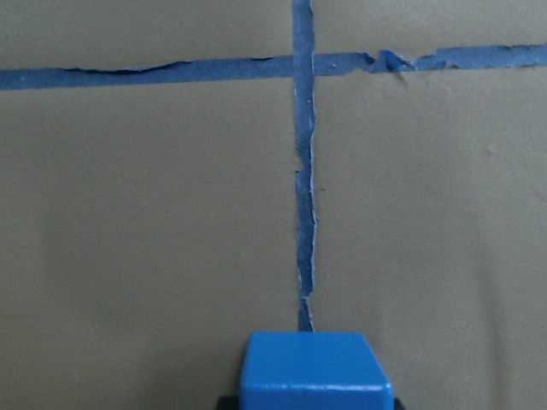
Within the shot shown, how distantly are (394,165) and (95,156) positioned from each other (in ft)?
0.455

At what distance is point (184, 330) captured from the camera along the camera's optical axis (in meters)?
0.184

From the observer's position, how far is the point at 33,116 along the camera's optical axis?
189 mm

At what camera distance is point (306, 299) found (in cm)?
17.9

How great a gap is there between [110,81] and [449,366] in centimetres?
20.2

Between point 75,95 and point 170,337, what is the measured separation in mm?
123

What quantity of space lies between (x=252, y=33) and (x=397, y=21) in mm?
65

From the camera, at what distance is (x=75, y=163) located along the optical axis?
188 millimetres

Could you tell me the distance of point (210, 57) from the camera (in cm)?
18.3

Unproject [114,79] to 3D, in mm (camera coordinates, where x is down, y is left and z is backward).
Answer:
(-59, 76, -186)

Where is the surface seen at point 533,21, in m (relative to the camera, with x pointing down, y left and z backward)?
(-0.080, -0.114, -0.172)

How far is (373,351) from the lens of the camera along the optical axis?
17.7 cm

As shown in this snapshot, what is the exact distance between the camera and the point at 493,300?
173 millimetres

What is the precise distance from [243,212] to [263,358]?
0.215 ft

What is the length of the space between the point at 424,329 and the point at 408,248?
37 millimetres

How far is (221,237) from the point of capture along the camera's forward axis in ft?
0.598

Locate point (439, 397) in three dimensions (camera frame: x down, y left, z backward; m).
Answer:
(0.086, -0.073, -0.175)

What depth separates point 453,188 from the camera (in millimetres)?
174
